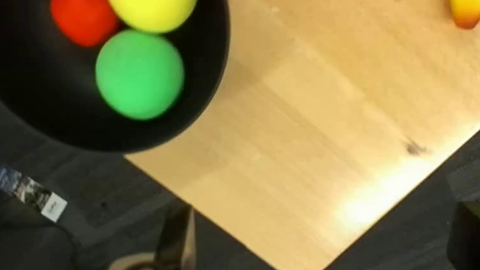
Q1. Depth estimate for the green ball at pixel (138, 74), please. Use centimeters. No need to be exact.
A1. It's 31cm away.

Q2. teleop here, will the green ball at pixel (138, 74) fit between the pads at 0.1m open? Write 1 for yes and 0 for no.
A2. 1

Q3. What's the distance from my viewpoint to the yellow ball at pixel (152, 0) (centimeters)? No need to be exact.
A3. It's roughly 29cm from the lens.

